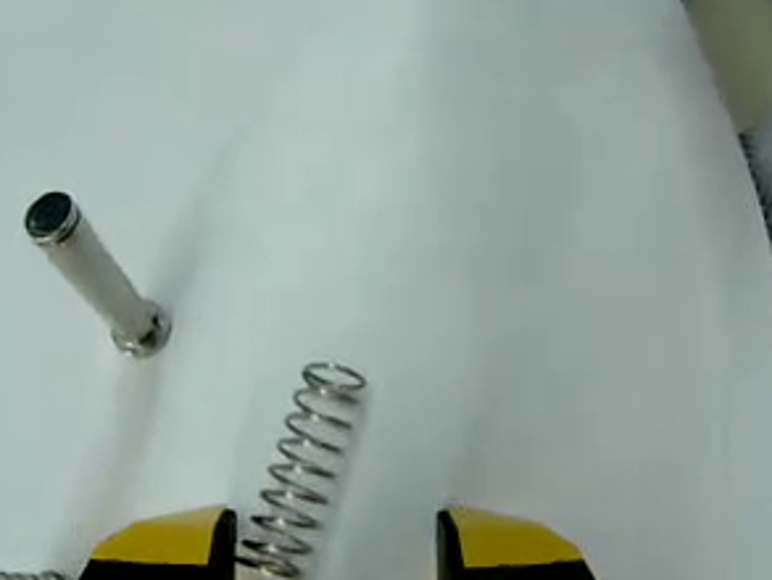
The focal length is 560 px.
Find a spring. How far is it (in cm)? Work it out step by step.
Pixel: (309, 462)
Opposite edges: (278, 460), (338, 481)
Size in the image = sqrt((338 - 278)^2 + (481 - 460)^2) = 64 px
Actual size: about 1.5 cm
Depth = focal length * actual size / size in the image = 560 * 1.5 / 64 = 13.1 cm
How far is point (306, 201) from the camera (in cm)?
16.4
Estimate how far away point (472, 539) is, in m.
0.096
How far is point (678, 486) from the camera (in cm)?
11.7
